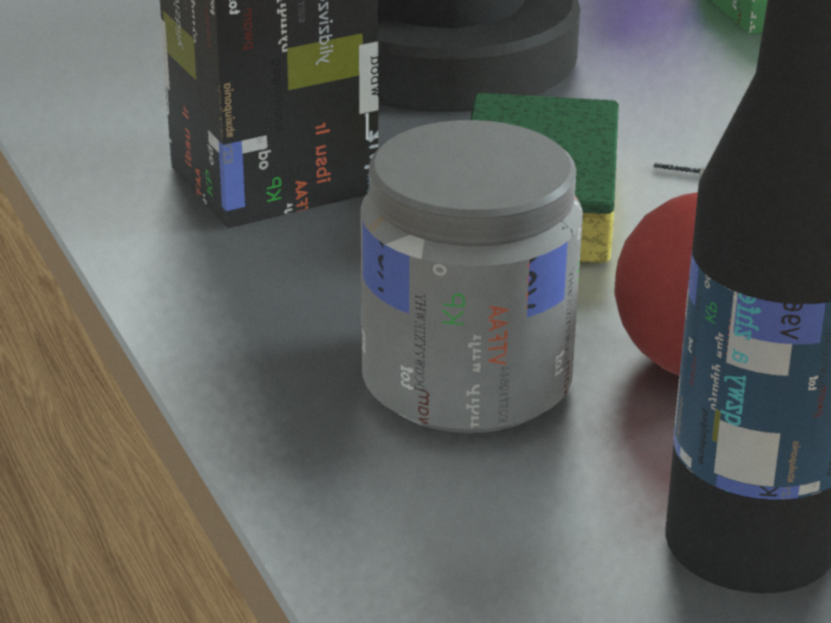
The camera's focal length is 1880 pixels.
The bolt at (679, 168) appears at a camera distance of 36 inches.
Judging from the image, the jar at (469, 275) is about 5 inches long.
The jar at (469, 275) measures 3 inches across.
